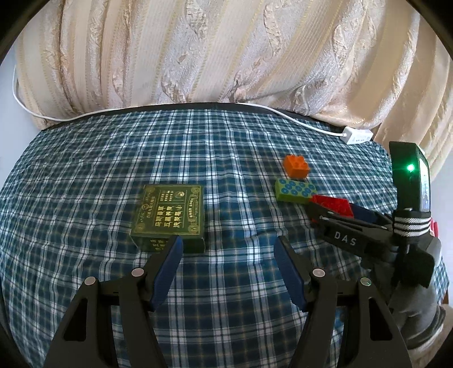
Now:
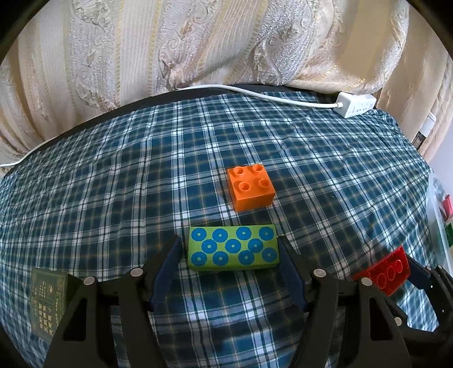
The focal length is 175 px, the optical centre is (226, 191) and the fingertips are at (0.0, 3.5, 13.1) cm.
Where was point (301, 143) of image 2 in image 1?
[319, 153]
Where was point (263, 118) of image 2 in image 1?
[297, 135]
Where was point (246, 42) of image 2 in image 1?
[293, 84]
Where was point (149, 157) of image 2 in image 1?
[234, 141]
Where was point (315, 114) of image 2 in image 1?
[328, 139]
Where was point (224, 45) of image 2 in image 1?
[280, 83]
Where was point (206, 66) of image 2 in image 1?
[264, 93]
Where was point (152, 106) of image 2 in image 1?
[222, 110]
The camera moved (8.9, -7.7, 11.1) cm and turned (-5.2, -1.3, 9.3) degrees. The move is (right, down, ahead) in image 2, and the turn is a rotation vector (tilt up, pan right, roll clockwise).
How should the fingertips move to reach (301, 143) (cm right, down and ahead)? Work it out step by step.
Match in image 1: (319, 153)
Lens distortion: too large to triangulate
Estimated depth ≈ 19.4 cm
Right of the camera ≈ 9.1 cm
Down from the camera ≈ -5.9 cm
Offset = (right, down, depth) - fingertips = (9.1, -5.9, 19.4) - (0.0, 3.5, 13.1) = (9.1, -9.4, 6.3) cm
Would the fingertips close on that exact spot? no
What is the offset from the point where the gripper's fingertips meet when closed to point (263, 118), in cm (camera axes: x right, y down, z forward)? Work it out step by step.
Match in image 1: (297, 135)
Lens distortion: too large to triangulate
Estimated depth ≈ 22.0 cm
Right of the camera ≈ 5.0 cm
Down from the camera ≈ -9.9 cm
Offset = (right, down, depth) - fingertips = (5.0, -9.9, 22.0) - (0.0, 3.5, 13.1) = (5.0, -13.4, 8.9) cm
Would the fingertips close on that exact spot? no
